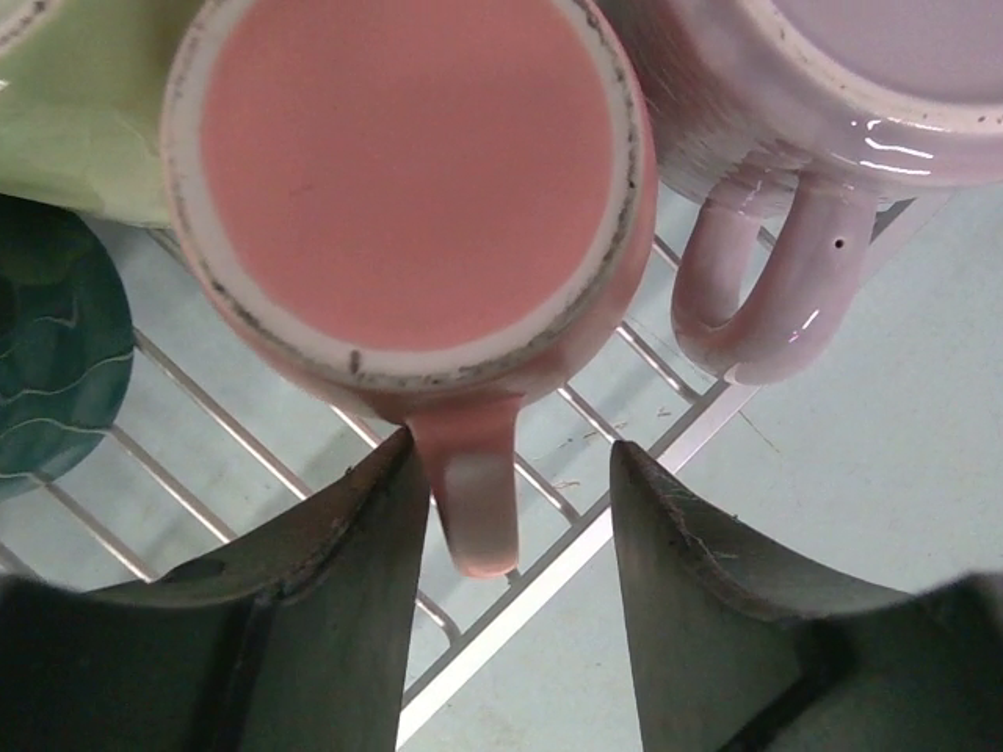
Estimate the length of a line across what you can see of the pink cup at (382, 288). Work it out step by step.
True size ~ 5.3 cm
Edges: (206, 288), (635, 288)
Apparent size = 635 - 206 = 429 px
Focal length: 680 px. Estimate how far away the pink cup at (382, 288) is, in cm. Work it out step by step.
Distance from the camera = focal length * true size / apparent size = 680 * 5.3 / 429 = 8.4 cm
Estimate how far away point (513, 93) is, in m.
0.078
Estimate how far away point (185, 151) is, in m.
0.078
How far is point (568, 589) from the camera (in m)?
0.238
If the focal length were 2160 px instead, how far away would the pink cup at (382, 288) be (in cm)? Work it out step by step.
Distance from the camera = focal length * true size / apparent size = 2160 * 5.3 / 429 = 26.7 cm
